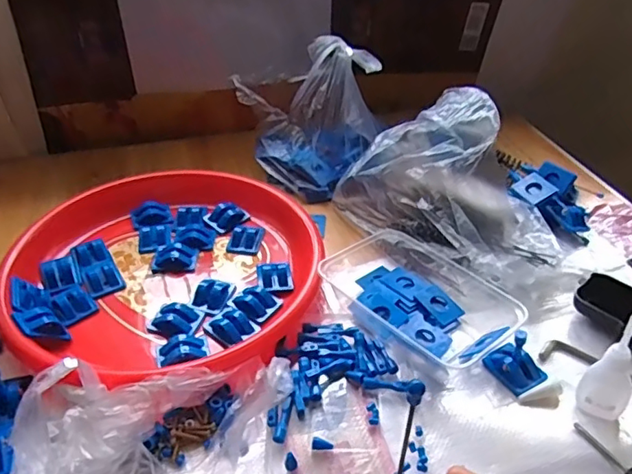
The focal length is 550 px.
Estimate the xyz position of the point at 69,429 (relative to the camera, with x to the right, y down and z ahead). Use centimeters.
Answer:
(-17.2, 13.4, 38.6)

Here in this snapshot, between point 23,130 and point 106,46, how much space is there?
0.158 m

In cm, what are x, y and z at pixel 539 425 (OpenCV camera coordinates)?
(17.5, 14.8, 43.3)

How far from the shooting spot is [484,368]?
0.476 m

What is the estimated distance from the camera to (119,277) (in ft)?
1.784

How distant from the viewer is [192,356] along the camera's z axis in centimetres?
46.8

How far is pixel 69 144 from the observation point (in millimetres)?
784

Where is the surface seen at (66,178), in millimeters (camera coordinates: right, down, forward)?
(-327, -76, 727)

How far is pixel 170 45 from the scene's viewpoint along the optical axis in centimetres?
75.3

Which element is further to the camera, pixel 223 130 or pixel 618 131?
pixel 618 131

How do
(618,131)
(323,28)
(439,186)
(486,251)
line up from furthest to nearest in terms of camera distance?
(618,131) > (323,28) > (439,186) > (486,251)

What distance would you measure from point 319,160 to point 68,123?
1.214ft

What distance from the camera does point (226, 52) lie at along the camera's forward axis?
785 mm

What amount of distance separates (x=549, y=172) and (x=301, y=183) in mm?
296

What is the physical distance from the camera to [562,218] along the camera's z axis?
1.998ft

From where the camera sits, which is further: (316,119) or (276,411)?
(316,119)

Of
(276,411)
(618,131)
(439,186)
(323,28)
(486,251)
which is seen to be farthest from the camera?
(618,131)

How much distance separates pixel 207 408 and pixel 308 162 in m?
0.339

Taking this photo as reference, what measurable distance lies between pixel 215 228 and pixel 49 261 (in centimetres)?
17.1

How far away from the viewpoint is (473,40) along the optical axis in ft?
2.692

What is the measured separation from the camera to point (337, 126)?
25.93 inches

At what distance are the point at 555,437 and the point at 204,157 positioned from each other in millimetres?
551
